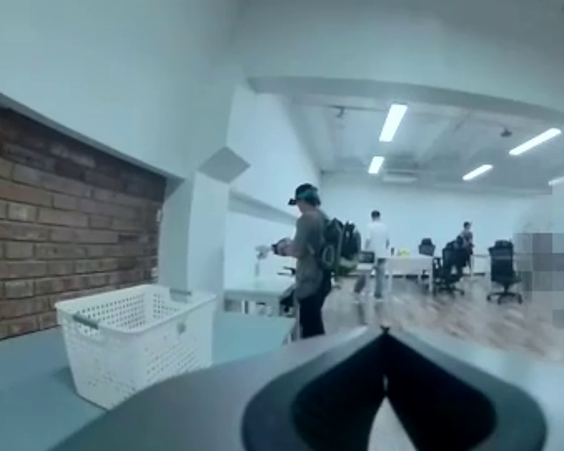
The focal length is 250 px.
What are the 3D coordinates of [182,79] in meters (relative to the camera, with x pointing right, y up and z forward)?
(-0.582, 0.756, 1.284)

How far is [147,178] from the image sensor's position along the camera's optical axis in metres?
1.36

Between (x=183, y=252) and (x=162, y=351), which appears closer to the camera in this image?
(x=162, y=351)

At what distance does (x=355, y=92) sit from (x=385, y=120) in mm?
2339

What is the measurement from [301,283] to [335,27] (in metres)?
1.90

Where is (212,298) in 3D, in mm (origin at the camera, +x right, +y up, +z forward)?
(-204, -206, 745)

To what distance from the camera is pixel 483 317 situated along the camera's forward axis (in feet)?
9.29

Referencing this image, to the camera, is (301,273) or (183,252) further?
(301,273)

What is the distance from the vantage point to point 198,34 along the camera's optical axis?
129.7 centimetres

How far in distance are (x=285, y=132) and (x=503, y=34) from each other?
2.76 metres

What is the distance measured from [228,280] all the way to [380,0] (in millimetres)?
2444

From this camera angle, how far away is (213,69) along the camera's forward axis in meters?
1.50

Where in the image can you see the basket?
[133, 338]

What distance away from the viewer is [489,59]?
1.12 metres

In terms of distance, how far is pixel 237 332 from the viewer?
3.410 feet

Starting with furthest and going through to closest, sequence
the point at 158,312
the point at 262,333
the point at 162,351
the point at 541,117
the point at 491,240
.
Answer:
1. the point at 491,240
2. the point at 541,117
3. the point at 262,333
4. the point at 158,312
5. the point at 162,351

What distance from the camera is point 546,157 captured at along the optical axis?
3.01 metres

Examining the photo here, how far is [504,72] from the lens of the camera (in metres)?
1.09
